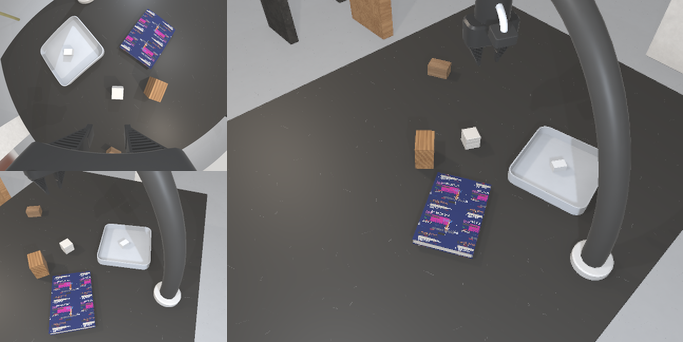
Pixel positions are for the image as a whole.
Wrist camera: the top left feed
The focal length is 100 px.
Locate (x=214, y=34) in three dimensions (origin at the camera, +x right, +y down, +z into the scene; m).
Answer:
(0.554, -0.275, 0.308)

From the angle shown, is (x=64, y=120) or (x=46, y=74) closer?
(x=46, y=74)

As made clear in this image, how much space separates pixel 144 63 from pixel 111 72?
127 millimetres

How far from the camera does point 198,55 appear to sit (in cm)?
34.2

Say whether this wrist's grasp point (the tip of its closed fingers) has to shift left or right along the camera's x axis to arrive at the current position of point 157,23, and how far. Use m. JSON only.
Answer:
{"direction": "right", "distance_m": 0.171}

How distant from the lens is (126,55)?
1.187 feet

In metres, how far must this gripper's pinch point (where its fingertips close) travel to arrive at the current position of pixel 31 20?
0.622

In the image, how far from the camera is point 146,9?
1.051 ft

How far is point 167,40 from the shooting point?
32.4 cm

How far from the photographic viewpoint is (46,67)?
0.383m

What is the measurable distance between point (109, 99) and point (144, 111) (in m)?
0.155

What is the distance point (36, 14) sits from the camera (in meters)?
0.333

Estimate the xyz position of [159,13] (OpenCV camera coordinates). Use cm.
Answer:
(18.9, -29.5, 32.0)

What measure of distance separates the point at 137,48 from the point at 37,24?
1.622 ft

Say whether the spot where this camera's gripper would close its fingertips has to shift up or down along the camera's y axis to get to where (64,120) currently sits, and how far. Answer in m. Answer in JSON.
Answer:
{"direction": "down", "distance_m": 0.111}

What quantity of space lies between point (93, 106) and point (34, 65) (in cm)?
34.7

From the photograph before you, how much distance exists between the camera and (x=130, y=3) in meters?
0.318

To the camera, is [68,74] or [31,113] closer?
[68,74]

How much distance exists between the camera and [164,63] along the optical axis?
0.360 meters

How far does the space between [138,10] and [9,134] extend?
100.78 inches

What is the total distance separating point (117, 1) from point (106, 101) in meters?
0.410

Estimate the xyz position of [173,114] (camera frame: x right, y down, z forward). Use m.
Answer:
(0.272, 0.132, 0.398)

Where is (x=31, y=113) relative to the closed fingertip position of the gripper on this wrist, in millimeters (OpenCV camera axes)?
(-459, 106, 325)

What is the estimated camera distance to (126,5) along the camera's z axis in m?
0.321
